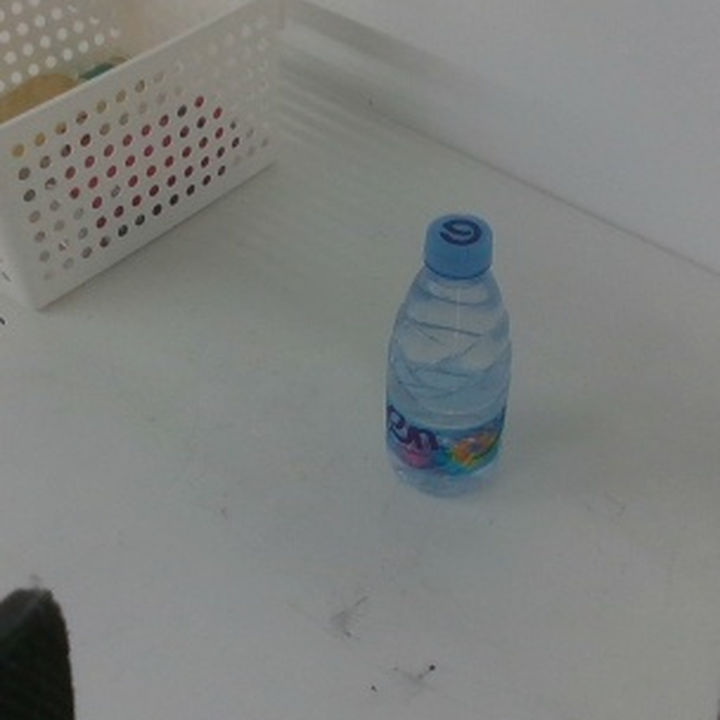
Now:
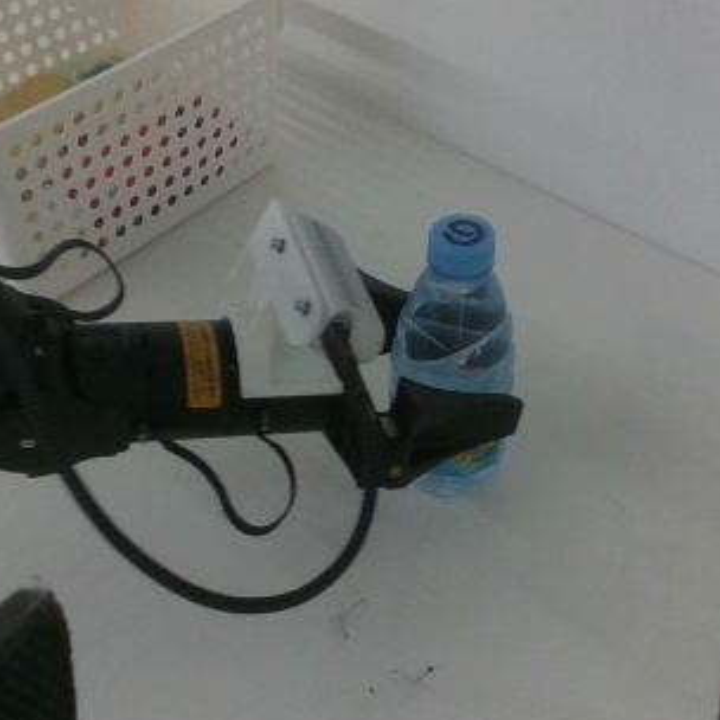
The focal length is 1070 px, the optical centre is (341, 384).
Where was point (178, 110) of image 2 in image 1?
[180, 110]
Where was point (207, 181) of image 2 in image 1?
[209, 180]
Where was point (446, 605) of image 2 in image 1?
[447, 604]
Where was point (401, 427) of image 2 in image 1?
moved
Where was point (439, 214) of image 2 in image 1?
[438, 214]
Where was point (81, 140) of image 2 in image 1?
[84, 140]
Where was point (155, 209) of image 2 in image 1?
[156, 209]
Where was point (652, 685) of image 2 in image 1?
[653, 684]
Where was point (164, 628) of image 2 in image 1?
[166, 627]
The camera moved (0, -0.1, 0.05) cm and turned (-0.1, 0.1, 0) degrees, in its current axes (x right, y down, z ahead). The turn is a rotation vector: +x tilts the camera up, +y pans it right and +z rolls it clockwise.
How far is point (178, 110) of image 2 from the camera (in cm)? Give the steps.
Same point in image 1: (180, 110)
Lens distortion: small
Without the rotation = (180, 110) rotated by (0.1, -0.1, 0) degrees = (178, 108)
Disparity in y = 108 − 110 = -2 px, too small to triangulate
Estimated depth ≈ 68.5 cm
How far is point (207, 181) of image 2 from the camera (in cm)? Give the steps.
Same point in image 1: (209, 180)
Lens distortion: small
Without the rotation = (209, 180) rotated by (0.1, -0.1, 0) degrees = (207, 178)
Disparity in y = 178 − 181 = -3 px, too small to triangulate
Estimated depth ≈ 75.4 cm
